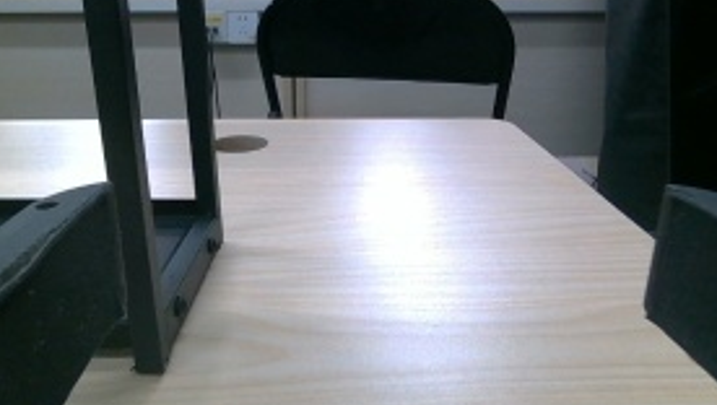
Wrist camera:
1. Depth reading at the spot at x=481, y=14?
That's 0.890 meters.
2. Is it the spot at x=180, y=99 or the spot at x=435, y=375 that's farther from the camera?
The spot at x=180, y=99 is the more distant one.
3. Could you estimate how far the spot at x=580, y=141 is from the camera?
Depth: 1.675 meters.
